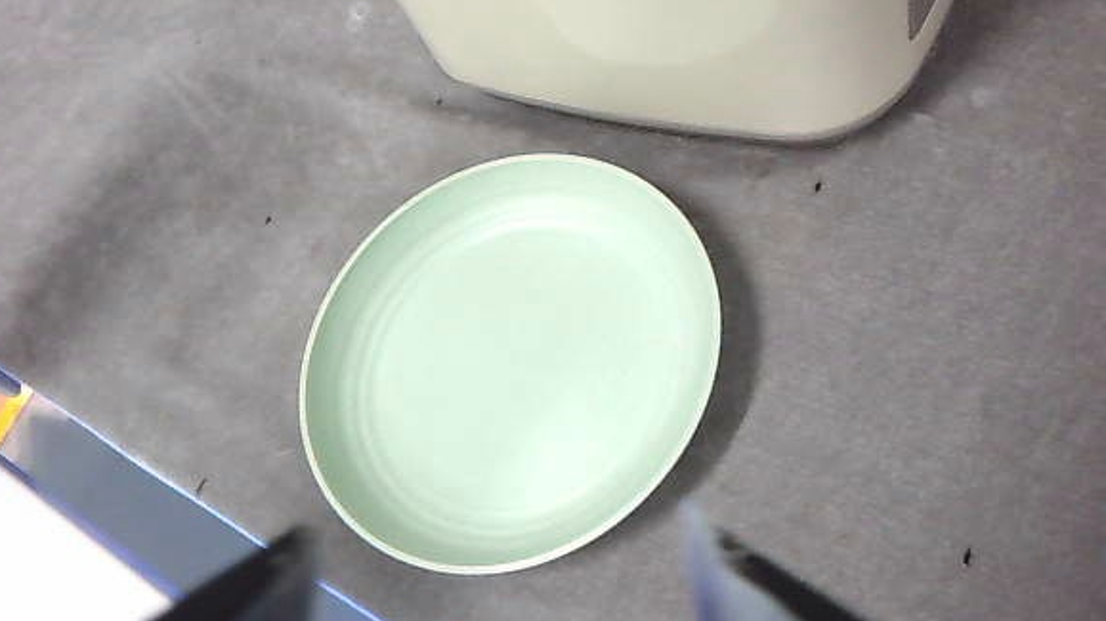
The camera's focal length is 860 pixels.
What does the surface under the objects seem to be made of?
It seems to be covered in a grey fabric.
Please work out how wide the plate seen at <512, 358> is.
Close to 0.198 m.
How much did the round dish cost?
I can't tell the dish's price from this photo.
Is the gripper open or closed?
The gripper is open, with a wide gap between its two fingers.
